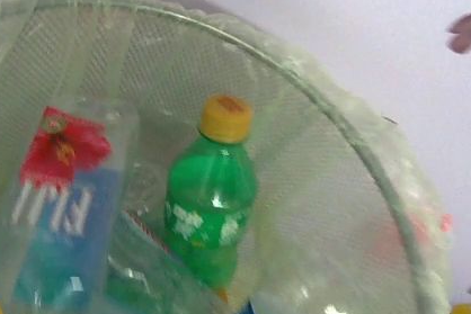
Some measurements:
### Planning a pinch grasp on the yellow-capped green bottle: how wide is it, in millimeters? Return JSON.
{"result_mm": 59}

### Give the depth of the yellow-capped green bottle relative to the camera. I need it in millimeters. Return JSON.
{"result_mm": 280}

